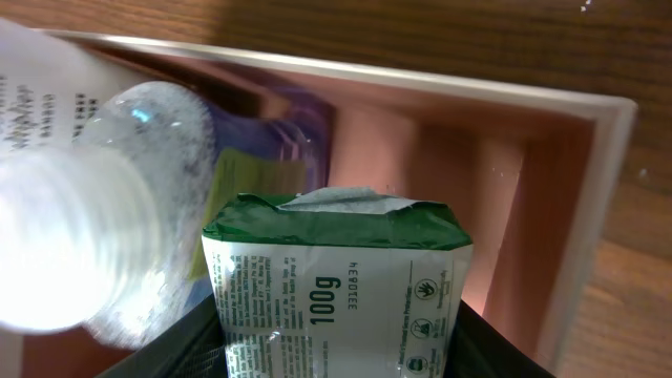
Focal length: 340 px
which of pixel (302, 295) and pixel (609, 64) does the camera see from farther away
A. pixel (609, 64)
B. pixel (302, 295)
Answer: A
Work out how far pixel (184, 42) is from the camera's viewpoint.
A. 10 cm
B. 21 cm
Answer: B
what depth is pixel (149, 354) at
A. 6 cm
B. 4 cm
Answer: A
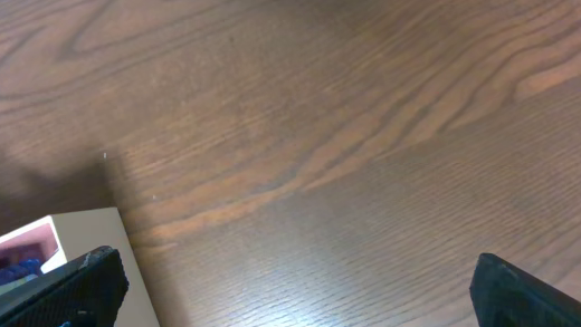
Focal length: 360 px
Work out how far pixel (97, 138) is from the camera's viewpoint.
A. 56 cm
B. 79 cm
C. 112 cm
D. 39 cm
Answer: D
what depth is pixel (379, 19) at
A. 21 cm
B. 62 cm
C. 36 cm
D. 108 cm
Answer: C
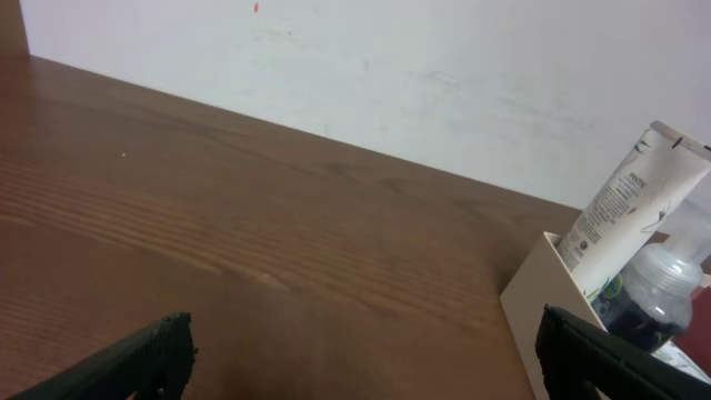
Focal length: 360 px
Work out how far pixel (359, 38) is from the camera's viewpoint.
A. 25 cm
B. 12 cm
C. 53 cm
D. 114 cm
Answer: C
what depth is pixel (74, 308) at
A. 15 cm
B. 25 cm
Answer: B
